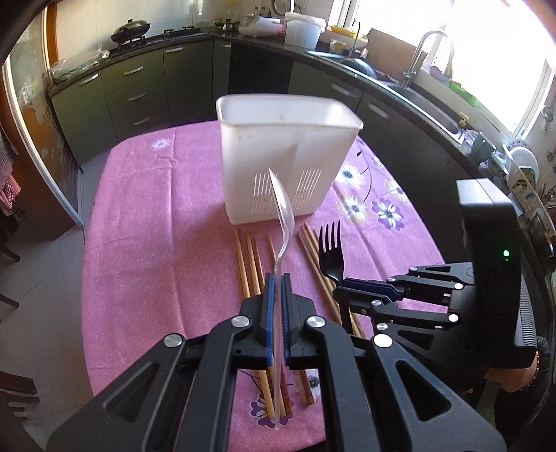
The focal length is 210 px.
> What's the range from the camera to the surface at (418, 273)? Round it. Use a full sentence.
The depth of the surface at (418, 273) is 16cm.
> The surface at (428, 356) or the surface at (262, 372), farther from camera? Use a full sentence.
Of the pair the surface at (428, 356) and the surface at (262, 372), the one farther out is the surface at (262, 372).
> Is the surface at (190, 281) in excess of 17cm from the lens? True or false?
true
